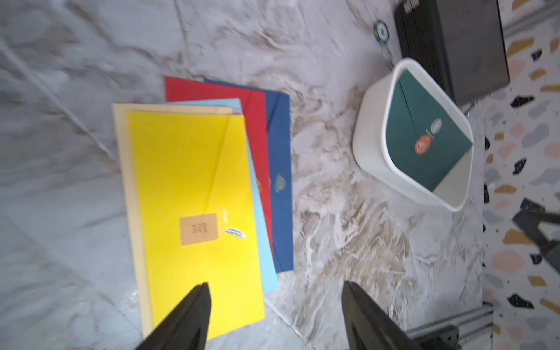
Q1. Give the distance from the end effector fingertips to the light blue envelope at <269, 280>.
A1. 160 millimeters.

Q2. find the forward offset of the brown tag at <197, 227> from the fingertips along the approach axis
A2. 98 millimeters.

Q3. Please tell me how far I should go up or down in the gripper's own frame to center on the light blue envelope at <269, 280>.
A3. Down 123 millimeters.

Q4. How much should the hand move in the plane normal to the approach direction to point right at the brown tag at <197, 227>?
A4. Left 82 millimeters; down 44 millimeters.

